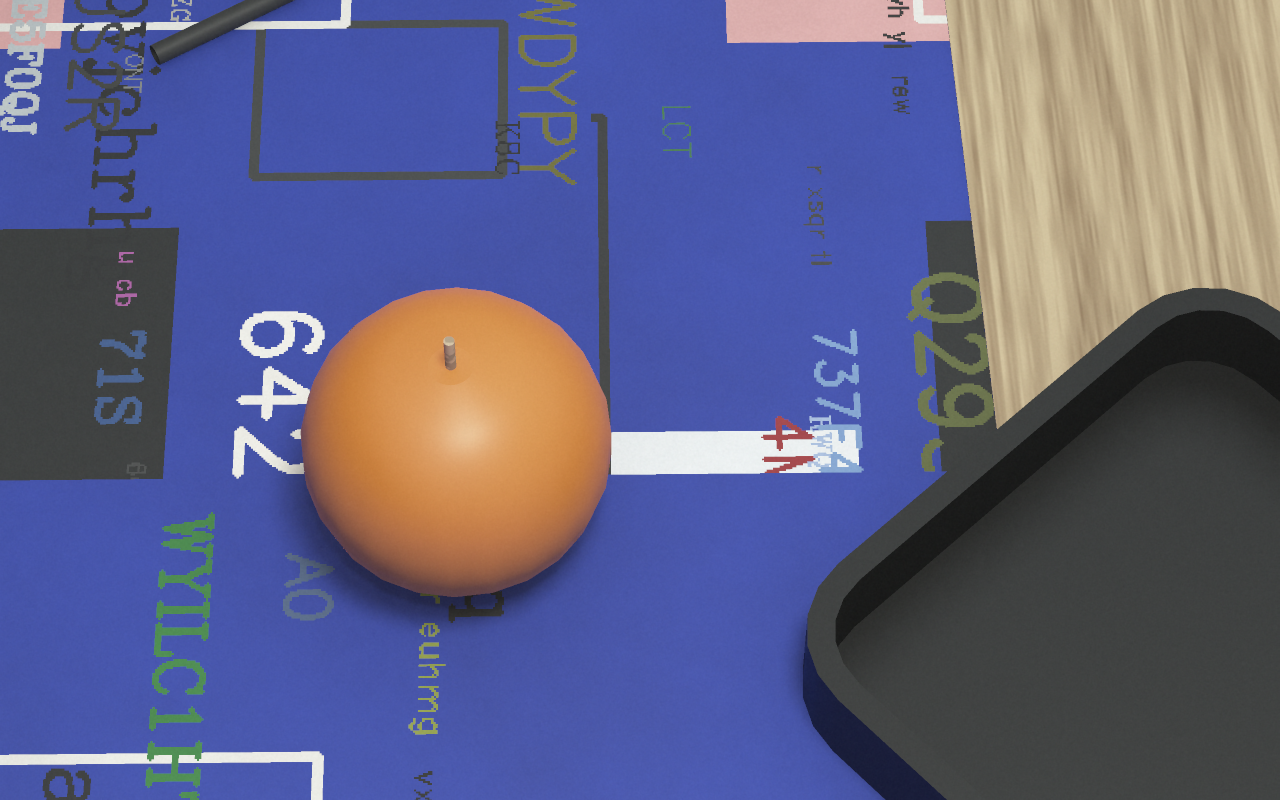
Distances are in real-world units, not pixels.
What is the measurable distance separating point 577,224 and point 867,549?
13.1cm

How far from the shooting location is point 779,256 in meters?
0.919

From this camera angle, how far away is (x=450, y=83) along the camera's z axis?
947 mm

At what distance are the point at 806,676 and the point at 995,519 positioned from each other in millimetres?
67

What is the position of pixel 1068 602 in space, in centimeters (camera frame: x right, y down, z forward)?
(10.0, 4.7, 86.3)

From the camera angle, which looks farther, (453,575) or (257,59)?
(257,59)

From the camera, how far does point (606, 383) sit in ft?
2.950

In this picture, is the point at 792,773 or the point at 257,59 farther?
the point at 257,59

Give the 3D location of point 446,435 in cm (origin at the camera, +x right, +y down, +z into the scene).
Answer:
(-4.3, 0.8, 81.7)

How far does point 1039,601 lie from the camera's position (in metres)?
0.863

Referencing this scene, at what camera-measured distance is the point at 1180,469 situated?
0.882m

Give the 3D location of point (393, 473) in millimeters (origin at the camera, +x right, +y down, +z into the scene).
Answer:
(-55, 16, 819)

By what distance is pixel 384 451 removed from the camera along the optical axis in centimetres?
81.9

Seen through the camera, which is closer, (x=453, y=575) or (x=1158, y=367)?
(x=453, y=575)

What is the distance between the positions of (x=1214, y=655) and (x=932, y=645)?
0.215 feet

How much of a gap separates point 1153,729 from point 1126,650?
21 mm

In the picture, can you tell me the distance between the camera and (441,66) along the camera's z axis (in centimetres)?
95.0

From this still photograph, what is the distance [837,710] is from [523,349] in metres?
0.108

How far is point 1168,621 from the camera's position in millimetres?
860

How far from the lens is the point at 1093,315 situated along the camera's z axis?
0.909 m
